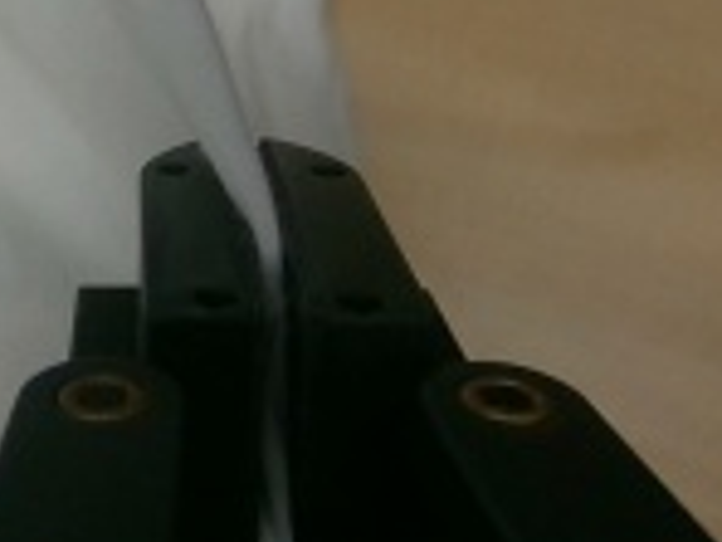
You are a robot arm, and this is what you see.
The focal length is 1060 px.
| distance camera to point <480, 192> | 172 mm |
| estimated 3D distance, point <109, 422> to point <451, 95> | 120 mm |
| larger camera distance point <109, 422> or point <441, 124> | point <441, 124> |
